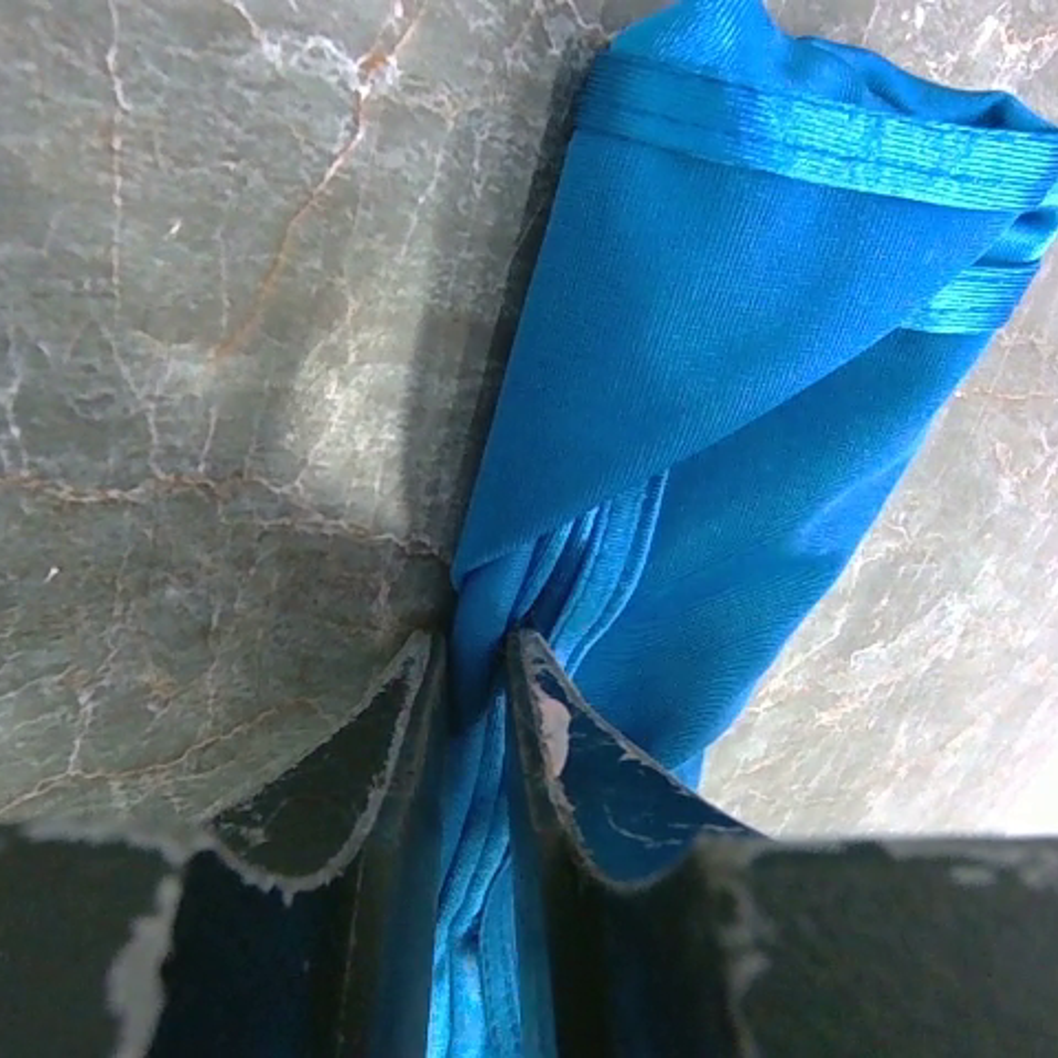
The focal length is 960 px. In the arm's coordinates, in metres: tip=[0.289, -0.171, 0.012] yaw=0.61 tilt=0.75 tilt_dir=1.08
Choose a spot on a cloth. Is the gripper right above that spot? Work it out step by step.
Cloth: pixel (814, 203)
Where the gripper would land: (447, 634)
Gap right in the image ≈ 0.040 m
Gap up in the image ≈ 0.066 m
Image right, in the arm's axes = (cos(yaw), sin(yaw)) = (cos(0.61), sin(0.61)) = (0.820, 0.573)
Image up, in the arm's axes = (-sin(yaw), cos(yaw)) = (-0.573, 0.820)
Move = gap right * image right + gap up * image up = 0.040 * (0.820, 0.573) + 0.066 * (-0.573, 0.820) = (-0.005, 0.077) m
Goal = tip + move = (0.289, -0.171) + (-0.005, 0.077) = (0.284, -0.094) m
Distance to move = sqrt((-0.005)^2 + 0.077^2) = 0.077 m
Lined up (within 0.02 m)? 0.077 >= 0.02, so no
